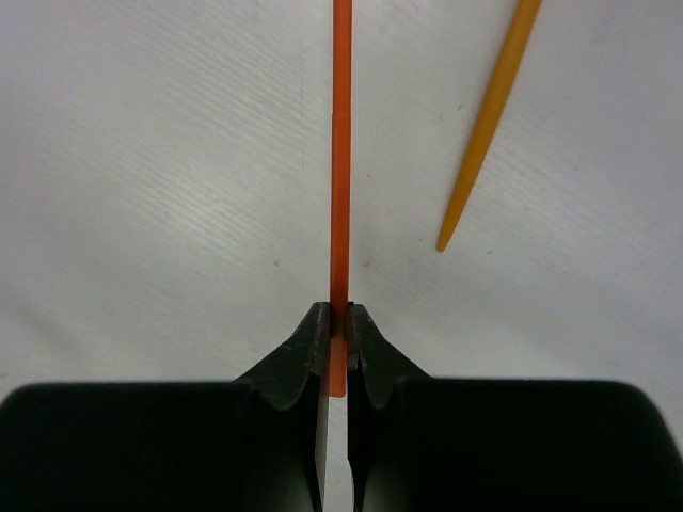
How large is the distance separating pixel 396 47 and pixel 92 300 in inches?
6.79

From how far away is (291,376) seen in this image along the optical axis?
3.26 inches

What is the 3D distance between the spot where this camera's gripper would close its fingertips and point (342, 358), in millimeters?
17

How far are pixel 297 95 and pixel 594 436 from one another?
155 mm

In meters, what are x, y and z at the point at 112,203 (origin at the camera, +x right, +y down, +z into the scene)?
(-0.096, -0.022, 0.178)

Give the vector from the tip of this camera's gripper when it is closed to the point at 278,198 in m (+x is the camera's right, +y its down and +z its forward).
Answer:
(-0.025, -0.044, 0.027)

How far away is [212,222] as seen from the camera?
0.180 m

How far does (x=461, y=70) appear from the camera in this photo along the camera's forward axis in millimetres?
157

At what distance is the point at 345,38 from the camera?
152 mm

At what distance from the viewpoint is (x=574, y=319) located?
191 mm

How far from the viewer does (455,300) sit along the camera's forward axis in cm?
18.9

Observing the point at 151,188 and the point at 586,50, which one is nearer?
the point at 586,50

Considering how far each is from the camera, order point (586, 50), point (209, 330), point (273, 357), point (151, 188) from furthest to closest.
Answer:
point (209, 330), point (151, 188), point (586, 50), point (273, 357)

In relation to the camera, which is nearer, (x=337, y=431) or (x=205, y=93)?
(x=205, y=93)

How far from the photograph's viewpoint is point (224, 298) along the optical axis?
0.192 meters

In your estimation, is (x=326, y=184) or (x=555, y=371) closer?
(x=326, y=184)

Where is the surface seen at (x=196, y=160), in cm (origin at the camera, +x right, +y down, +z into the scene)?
(-5.7, -3.8, 17.1)

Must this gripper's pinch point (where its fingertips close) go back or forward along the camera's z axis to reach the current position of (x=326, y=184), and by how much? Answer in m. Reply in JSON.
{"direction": "forward", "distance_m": 0.024}

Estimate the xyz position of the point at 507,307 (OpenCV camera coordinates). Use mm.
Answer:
(77, 24, 190)

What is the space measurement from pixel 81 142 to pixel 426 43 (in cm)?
14.2

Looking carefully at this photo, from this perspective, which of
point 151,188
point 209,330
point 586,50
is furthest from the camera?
point 209,330

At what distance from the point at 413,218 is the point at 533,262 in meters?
0.057

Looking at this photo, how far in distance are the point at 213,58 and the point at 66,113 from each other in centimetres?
6.5

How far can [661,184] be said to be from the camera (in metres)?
0.169

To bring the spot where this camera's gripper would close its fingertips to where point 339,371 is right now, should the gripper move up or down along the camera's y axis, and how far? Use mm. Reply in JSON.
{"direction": "down", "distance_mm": 22}

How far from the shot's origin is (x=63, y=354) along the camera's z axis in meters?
0.205

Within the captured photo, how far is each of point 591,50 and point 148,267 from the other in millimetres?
199
